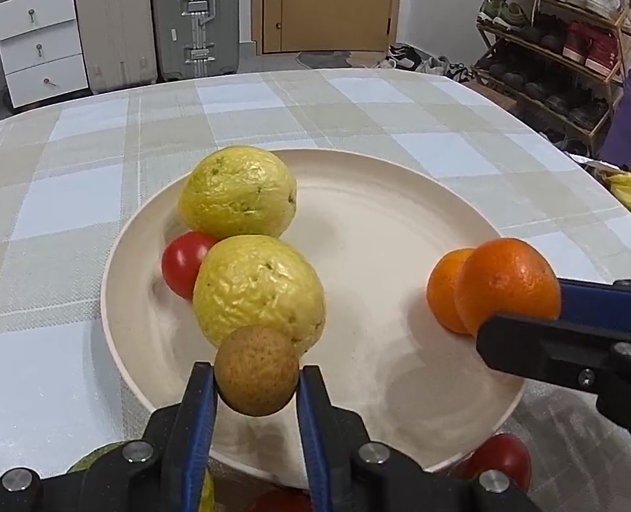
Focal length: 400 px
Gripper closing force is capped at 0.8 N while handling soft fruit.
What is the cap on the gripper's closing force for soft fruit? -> 0.8 N
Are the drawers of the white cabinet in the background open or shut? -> Shut
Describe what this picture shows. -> Gripper fingers hold a small round brown item near a plate of fruit on a checked tablecloth, with another gripper at the right holding an orange fruit and luggage and a shoe rack in the background.
Say the depth of the larger orange @ [506, 284]. Report lengths in centimetres. -> 15.5 cm
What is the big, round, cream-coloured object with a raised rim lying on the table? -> A plate
